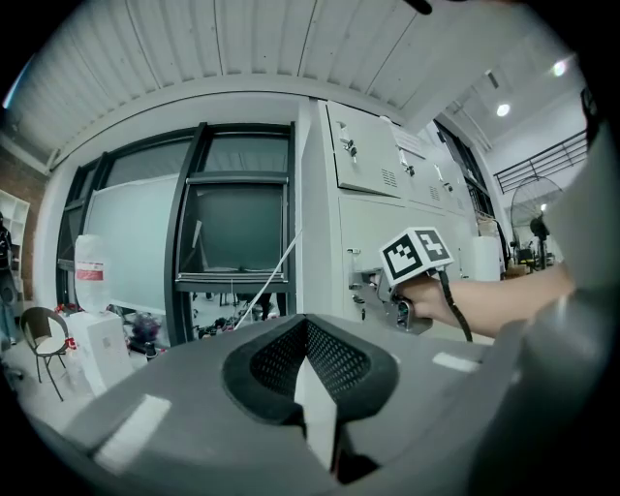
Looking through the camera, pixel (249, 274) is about 98.8 centimetres away.
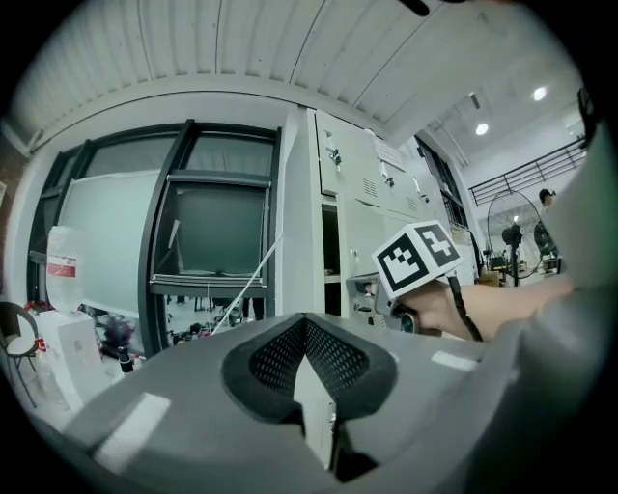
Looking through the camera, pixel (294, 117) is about 103.4 centimetres away.
